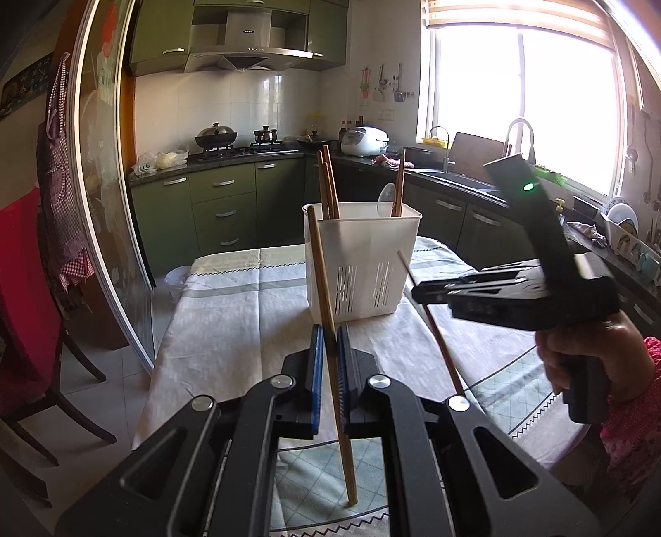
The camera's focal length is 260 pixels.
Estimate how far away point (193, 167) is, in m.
1.36
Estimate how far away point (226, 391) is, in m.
0.25
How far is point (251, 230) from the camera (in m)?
1.83
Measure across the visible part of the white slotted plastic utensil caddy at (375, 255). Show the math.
Physical size ≈ 16.5 cm
Edges: (365, 202), (386, 313)
Size in the image = sqrt((386 - 365)^2 + (313 - 202)^2) = 113 px
